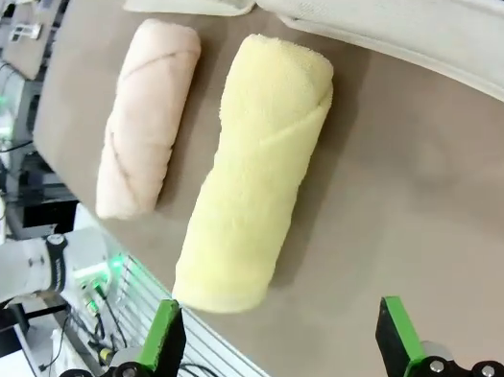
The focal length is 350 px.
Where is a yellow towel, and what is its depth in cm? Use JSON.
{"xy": [277, 92], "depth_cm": 22.3}
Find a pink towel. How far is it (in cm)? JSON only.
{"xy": [162, 56], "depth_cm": 29.2}
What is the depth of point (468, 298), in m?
0.229
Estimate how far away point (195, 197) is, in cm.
36.0
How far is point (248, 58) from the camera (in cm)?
22.5
